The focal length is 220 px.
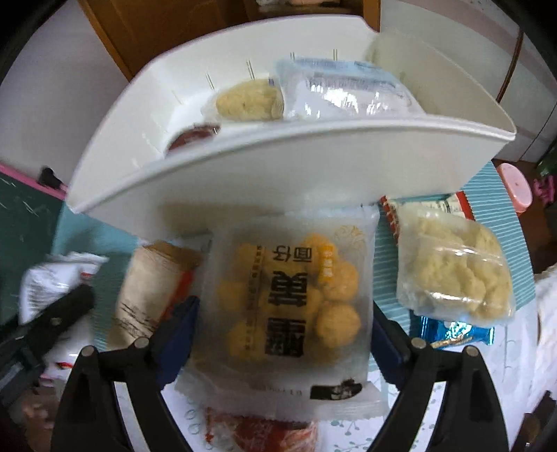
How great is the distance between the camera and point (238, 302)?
0.094 metres

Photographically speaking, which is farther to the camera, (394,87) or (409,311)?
(394,87)

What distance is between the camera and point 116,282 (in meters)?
0.161

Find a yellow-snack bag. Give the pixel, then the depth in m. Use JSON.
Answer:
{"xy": [289, 306], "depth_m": 0.088}

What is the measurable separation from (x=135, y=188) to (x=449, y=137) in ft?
0.515

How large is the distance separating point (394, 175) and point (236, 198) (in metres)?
0.092

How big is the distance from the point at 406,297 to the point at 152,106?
303mm

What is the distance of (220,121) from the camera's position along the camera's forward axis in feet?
0.700

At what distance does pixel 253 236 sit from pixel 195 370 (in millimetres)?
77

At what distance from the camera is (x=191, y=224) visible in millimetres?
140

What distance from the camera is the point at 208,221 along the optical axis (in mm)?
141

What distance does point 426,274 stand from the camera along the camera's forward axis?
8.6 centimetres

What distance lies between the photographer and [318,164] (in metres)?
0.096

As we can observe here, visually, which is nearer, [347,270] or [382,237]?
[347,270]

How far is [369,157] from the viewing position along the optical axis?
0.092m

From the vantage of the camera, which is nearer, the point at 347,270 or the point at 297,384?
the point at 297,384

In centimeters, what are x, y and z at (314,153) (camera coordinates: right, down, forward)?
(1.5, -3.2, 8.8)

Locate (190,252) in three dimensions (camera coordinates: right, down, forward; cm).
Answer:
(-6.7, 2.0, 15.2)
